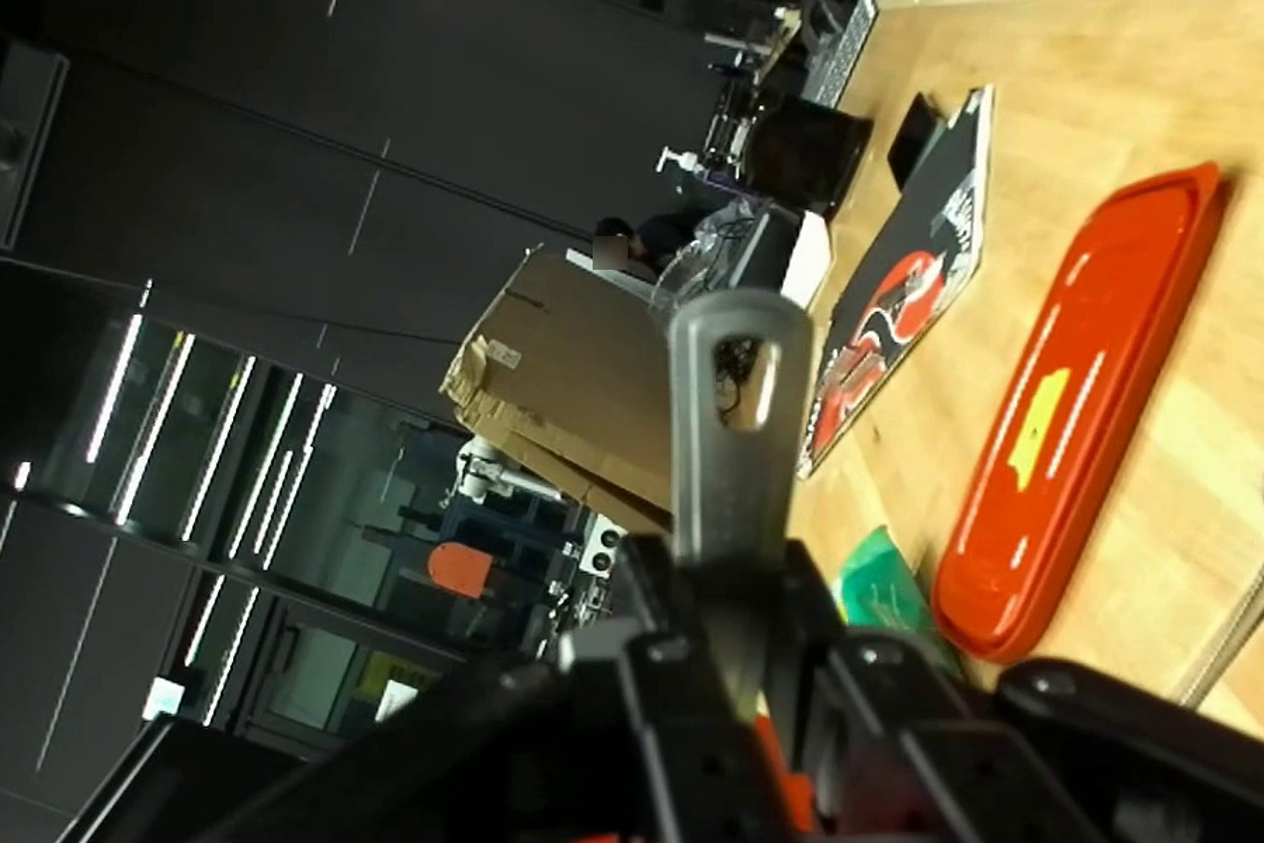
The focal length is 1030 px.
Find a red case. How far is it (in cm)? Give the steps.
Position in the image: (1082, 423)
Endpoints: (966, 651), (1175, 170)
Size in pixels = sqrt((1175 - 966)^2 + (651 - 170)^2) = 524 px
Real size: about 23.7 cm
Depth = focal length * real size / size in pixels = 1030 * 23.7 / 524 = 46.6 cm
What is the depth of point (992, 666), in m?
0.485
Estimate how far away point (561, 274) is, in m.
1.585
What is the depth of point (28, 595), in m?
5.084
